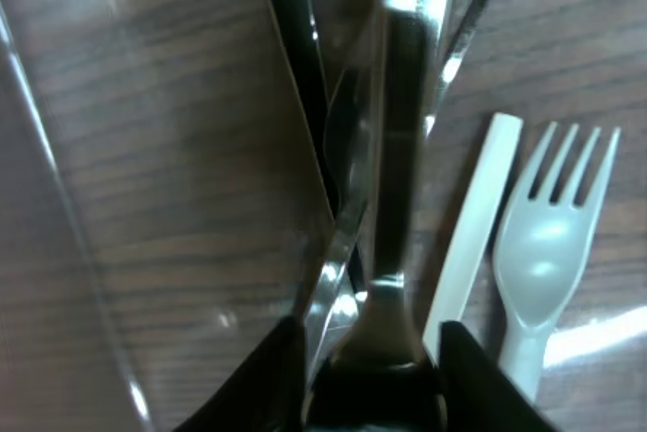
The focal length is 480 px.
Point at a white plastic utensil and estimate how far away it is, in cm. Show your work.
Pixel: (545, 226)
Endpoints: (496, 244), (583, 267)
Size in the image = √((583 - 496)² + (267 - 244)²) = 90 px
Real size ≈ 2.7 cm
Depth = focal length · real size / size in the image = 480 · 2.7 / 90 = 14.4 cm
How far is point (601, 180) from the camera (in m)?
0.131
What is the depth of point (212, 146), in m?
0.127
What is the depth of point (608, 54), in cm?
12.1
